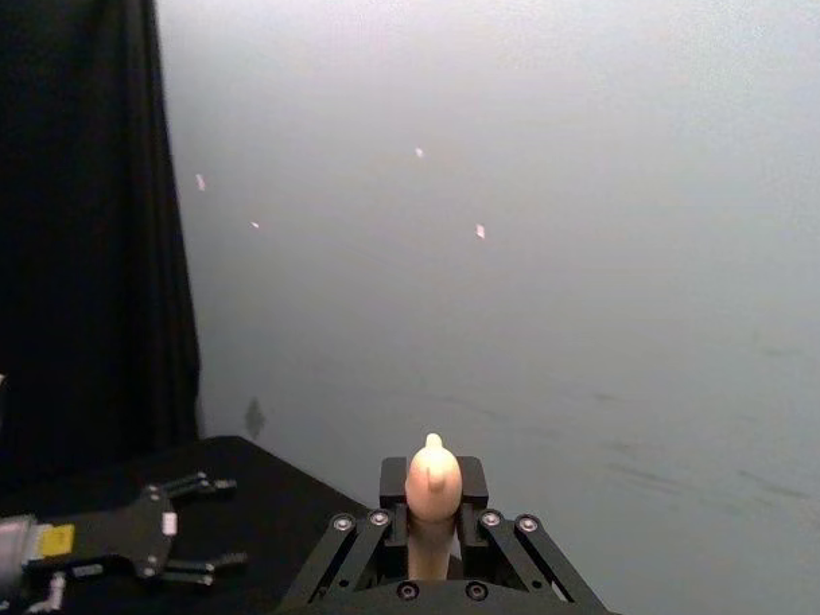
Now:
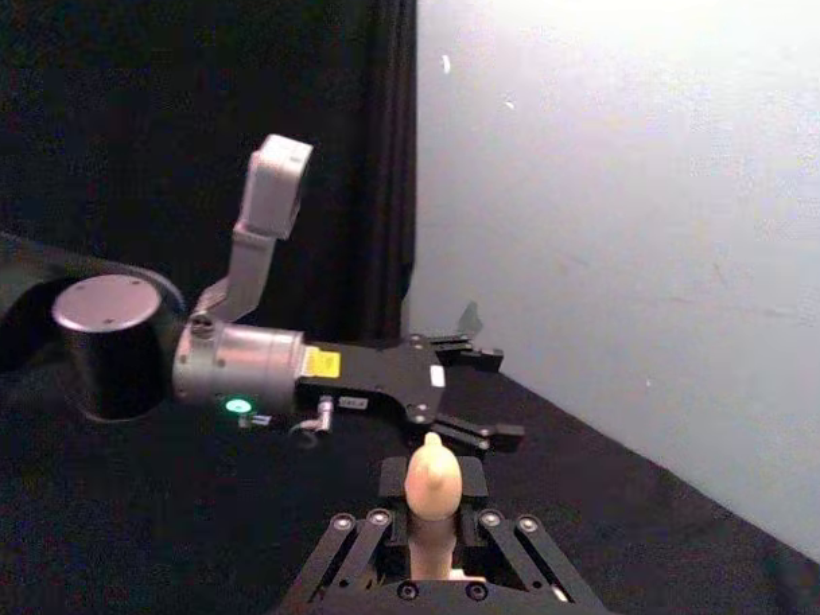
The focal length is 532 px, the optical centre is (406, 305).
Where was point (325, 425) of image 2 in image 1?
[55, 605]
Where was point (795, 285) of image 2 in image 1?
[459, 377]
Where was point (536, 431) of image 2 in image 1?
[309, 518]
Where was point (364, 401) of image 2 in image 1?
[97, 566]
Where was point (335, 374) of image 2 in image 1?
[67, 549]
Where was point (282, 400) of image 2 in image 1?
[8, 590]
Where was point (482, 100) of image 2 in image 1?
[233, 218]
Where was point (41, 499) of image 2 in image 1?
out of view
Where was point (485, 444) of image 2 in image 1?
[210, 579]
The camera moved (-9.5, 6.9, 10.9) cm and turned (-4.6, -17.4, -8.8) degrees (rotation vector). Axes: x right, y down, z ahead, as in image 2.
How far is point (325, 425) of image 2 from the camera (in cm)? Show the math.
Same point in image 1: (55, 605)
Lens distortion: small
Corrected for the turn = (55, 605) rotated by (4.6, 17.4, 8.8) degrees = (230, 479)
Shift in x = 230 − 325 = -95 px
Pixels from centre = 230 − 406 = -176 px
Depth = (focal length × move right − pixels from centre × move ahead) ÷ shift = (532 × (-9.5) − (-176) × 10.9) ÷ (-95) = (-5054 − (-1918.4)) ÷ (-95) = -3135.6 ÷ (-95) = 33.0 cm
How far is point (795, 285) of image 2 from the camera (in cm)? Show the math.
Same point in image 1: (459, 377)
Lens distortion: small
Corrected for the turn = (459, 377) rotated by (4.6, 17.4, 8.8) degrees = (621, 358)
Shift in x = 621 − 795 = -174 px
Pixels from centre = 621 − 406 = 215 px
Depth = (focal length × move right − pixels from centre × move ahead) ÷ shift = (532 × (-9.5) − 215 × 10.9) ÷ (-174) = (-5054 − 2343.5) ÷ (-174) = -7397.5 ÷ (-174) = 42.5 cm
